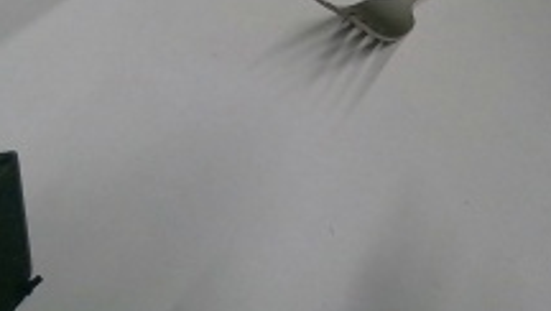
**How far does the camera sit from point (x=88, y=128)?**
16.6 cm.

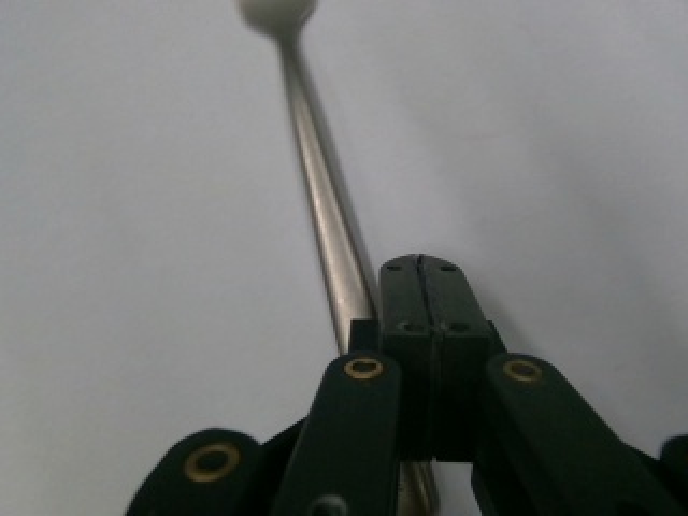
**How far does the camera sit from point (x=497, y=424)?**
6.1 cm.

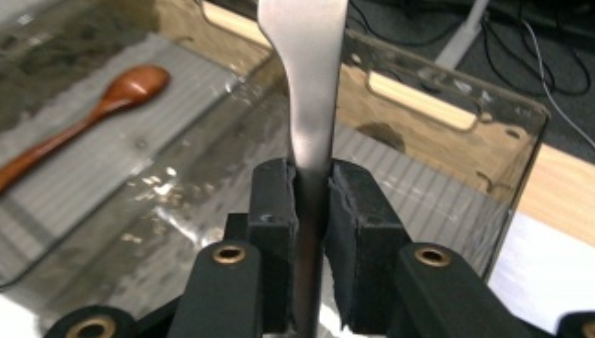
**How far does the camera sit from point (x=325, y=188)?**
10.1 cm.

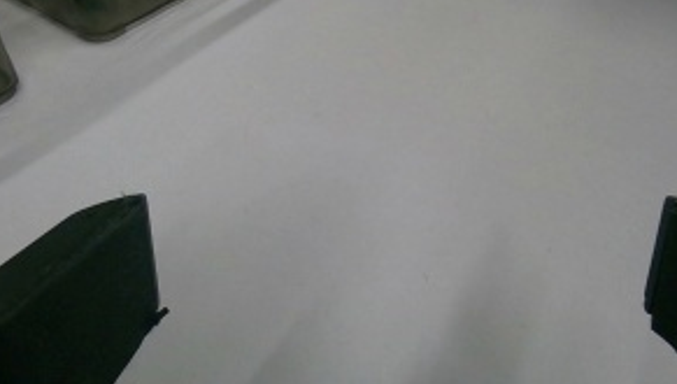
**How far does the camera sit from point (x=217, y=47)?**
21.3 cm.

